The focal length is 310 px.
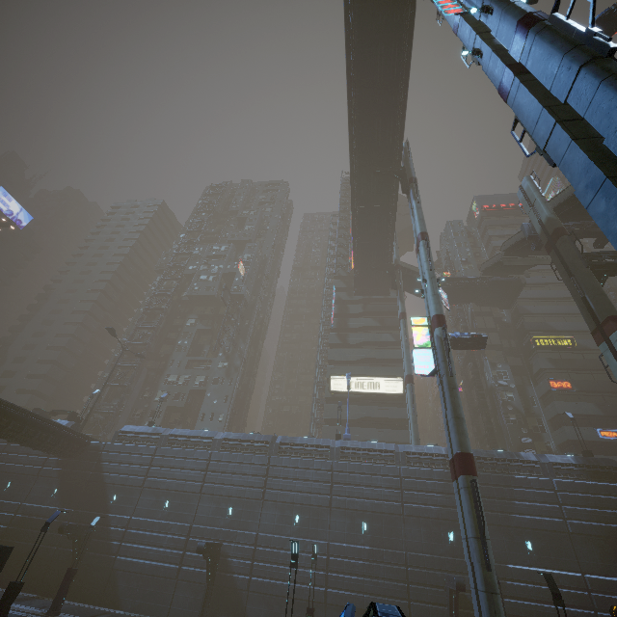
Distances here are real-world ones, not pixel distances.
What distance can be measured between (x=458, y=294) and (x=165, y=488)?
1769 inches

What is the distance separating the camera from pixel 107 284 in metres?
71.3

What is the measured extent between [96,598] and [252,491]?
14.1 metres

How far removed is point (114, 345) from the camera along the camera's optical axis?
7312cm

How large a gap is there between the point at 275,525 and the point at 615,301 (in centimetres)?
5685

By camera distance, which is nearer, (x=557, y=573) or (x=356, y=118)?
(x=557, y=573)

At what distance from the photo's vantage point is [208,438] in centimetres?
3194

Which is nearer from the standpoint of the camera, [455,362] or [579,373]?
[579,373]

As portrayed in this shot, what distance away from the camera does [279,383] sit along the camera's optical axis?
76.9 metres

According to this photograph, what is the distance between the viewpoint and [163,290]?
63.4 meters

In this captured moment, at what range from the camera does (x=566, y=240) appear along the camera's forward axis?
79.7 feet

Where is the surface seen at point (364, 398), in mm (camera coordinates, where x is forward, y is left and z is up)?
(44625, -8158, -13039)

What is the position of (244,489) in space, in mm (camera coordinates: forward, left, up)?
(28031, 5825, -16425)

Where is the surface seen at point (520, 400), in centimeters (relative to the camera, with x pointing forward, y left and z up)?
(3994, -2739, -1192)

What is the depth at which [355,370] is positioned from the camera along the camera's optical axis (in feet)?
152

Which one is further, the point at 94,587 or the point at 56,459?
the point at 56,459

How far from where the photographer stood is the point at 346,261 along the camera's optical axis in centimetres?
6088

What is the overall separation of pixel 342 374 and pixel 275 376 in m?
36.1

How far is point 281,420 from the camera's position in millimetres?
72562

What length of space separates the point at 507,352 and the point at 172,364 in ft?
180

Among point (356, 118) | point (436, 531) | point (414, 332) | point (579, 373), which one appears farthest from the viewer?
point (579, 373)

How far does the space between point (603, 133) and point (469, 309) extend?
48.1 metres

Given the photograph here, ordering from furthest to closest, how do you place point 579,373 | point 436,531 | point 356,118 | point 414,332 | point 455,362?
point 455,362
point 579,373
point 356,118
point 436,531
point 414,332
